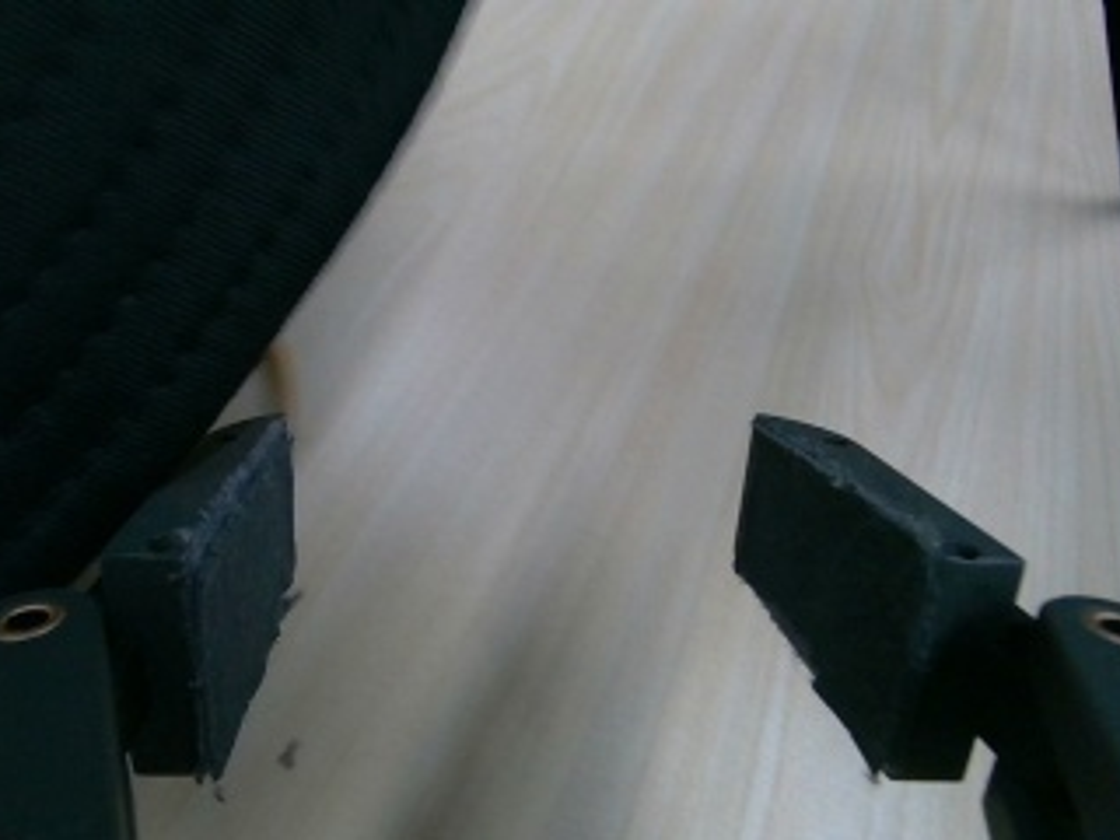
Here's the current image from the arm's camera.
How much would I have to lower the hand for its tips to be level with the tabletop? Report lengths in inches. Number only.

3.1

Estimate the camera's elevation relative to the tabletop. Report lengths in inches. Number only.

6.8

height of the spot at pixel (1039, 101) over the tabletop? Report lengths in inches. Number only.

0.0

